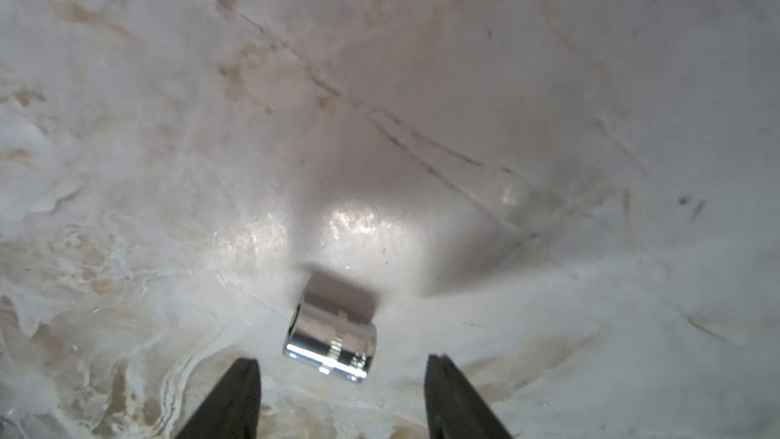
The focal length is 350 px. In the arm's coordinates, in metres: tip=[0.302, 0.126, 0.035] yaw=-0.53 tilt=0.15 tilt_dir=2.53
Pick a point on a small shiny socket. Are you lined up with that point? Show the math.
Small shiny socket: pixel (329, 341)
Where the gripper would land: (350, 349)
Gap right in the image: about -0.006 m
Gap up in the image: about 0.003 m
Image right, in the arm's axes = (cos(yaw), sin(yaw)) = (cos(-0.53), sin(-0.53)) = (0.863, -0.506)
Image up, in the arm's axes = (-sin(yaw), cos(yaw)) = (0.506, 0.863)
Move = gap right * image right + gap up * image up = -0.006 * (0.863, -0.506) + 0.003 * (0.506, 0.863) = (-0.004, 0.006) m
Target = tip + move = (0.302, 0.126) + (-0.004, 0.006) = (0.298, 0.132) m
Distance to move = sqrt((-0.004)^2 + 0.006^2) = 0.007 m
Lined up (within 0.02 m)? 0.007 < 0.02, so yes
